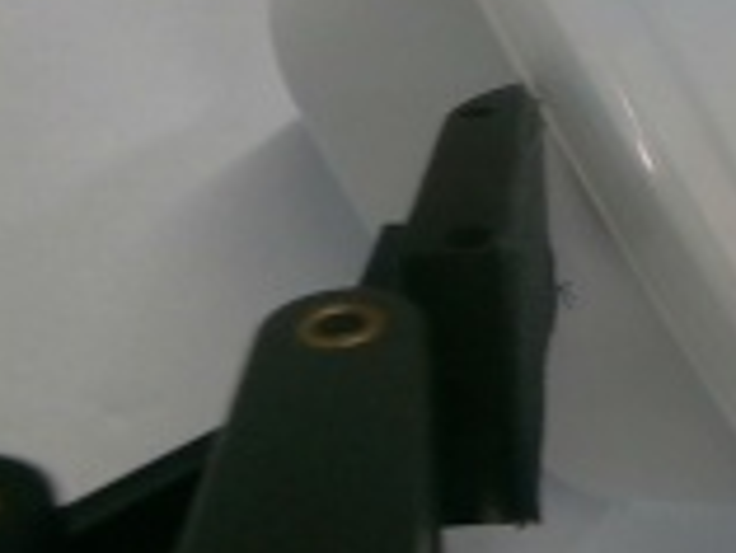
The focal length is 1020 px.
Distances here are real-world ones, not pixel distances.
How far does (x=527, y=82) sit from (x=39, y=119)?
0.292 feet

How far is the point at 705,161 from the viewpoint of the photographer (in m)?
0.109

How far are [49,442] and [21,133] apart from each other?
0.159ft

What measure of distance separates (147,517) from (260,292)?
8.9cm

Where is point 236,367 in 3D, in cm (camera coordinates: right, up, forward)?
(-1.8, -1.3, 15.8)

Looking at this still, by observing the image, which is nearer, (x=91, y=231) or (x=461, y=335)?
(x=461, y=335)

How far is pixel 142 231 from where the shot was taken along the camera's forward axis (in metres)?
0.164

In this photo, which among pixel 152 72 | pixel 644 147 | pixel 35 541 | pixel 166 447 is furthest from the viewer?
pixel 152 72

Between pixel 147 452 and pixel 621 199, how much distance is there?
0.253 ft

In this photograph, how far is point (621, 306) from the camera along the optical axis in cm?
11.6

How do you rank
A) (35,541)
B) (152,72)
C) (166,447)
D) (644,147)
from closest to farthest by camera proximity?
(35,541) → (644,147) → (166,447) → (152,72)

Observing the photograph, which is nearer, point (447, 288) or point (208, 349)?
point (447, 288)

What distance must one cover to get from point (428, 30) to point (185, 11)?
0.072 meters

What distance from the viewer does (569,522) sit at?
0.158 m

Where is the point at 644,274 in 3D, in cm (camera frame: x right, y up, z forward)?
(3.0, 0.0, 10.8)

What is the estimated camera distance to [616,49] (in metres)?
0.108

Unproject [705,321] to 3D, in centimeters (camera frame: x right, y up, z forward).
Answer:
(3.6, -0.5, 10.4)

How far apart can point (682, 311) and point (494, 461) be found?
0.035m

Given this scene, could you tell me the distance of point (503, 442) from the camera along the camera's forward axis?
8.0cm

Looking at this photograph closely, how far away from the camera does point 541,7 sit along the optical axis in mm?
105

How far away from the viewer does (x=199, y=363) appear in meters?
0.157

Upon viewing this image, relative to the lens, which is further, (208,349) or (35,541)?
(208,349)

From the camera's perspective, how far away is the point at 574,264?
0.117 m
